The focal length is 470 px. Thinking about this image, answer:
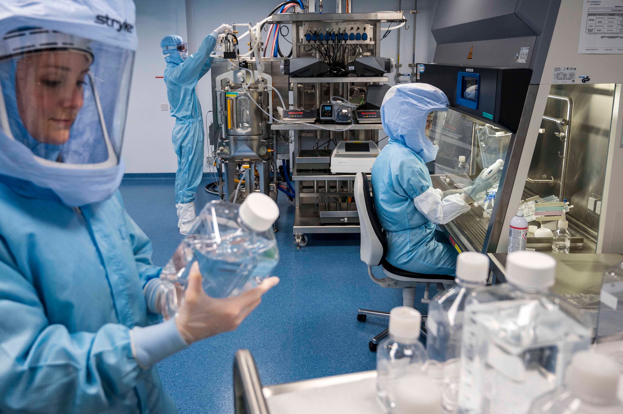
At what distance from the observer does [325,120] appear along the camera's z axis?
4.01 m

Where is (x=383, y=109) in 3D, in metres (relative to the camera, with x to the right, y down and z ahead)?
(0.40, -0.54, 2.58)

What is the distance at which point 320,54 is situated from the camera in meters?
4.39

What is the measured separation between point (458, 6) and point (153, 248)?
117 inches

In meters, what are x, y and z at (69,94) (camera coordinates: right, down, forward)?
(-0.43, -0.20, 0.82)

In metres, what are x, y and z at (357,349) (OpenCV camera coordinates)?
(0.25, 0.77, 2.58)

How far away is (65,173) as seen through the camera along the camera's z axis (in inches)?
31.9

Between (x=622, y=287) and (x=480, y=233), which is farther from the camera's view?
(x=480, y=233)

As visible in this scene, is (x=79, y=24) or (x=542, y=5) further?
(x=542, y=5)

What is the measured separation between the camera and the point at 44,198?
2.79 ft

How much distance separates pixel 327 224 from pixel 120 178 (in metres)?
3.09

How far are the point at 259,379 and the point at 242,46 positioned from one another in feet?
18.5

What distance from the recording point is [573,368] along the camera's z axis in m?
0.53

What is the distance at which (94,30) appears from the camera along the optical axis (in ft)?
2.54

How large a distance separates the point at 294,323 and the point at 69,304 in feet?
6.82

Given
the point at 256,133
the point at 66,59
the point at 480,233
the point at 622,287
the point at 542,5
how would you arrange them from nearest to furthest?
1. the point at 66,59
2. the point at 622,287
3. the point at 542,5
4. the point at 480,233
5. the point at 256,133

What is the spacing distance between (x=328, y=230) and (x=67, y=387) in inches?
127

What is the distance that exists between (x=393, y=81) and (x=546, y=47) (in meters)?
4.98

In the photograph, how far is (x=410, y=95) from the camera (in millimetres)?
2410

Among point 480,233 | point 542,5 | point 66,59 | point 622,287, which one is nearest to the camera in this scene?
point 66,59

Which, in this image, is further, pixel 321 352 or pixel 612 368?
pixel 321 352

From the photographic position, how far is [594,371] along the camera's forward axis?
507 millimetres

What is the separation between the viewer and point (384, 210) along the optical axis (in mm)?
2368
